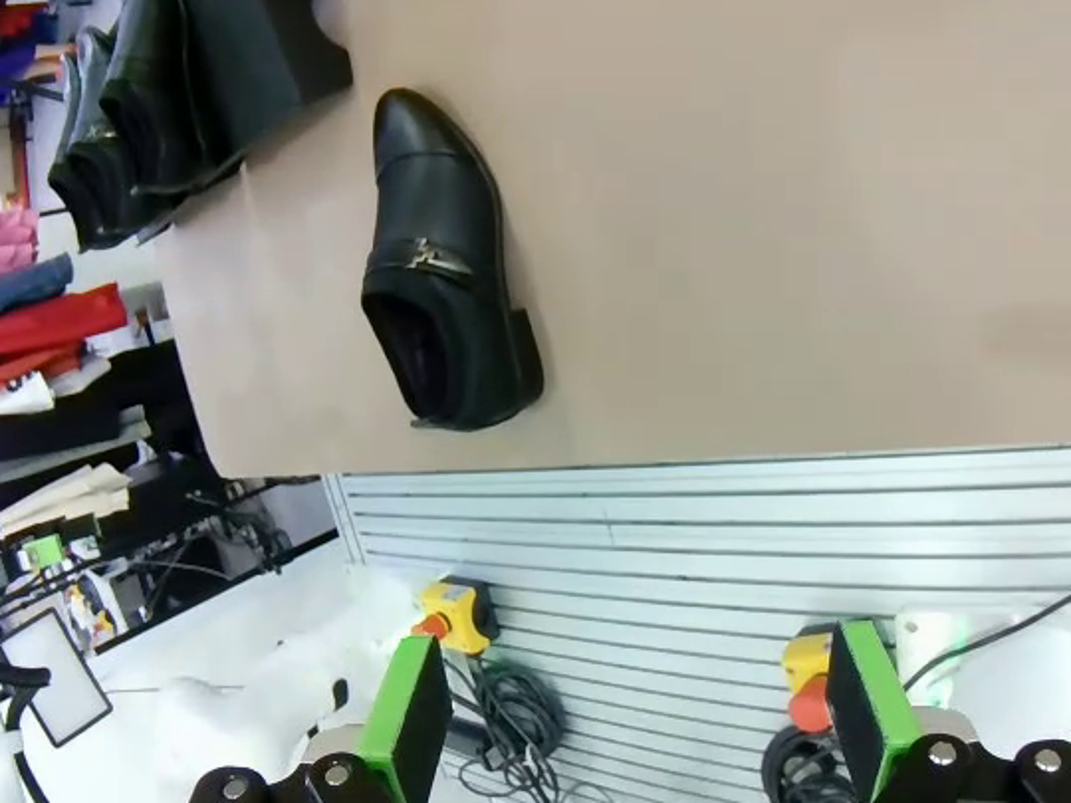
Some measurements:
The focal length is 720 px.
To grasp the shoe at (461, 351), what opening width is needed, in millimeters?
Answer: 99 mm
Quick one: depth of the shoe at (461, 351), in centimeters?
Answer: 47.6 cm
